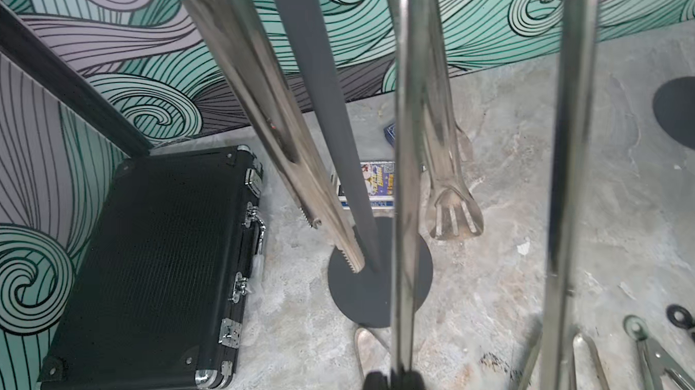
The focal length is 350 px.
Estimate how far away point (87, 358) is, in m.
0.40
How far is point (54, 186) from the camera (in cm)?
47.0
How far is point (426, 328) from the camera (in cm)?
43.0
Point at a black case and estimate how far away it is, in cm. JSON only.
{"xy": [150, 323], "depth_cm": 41.3}
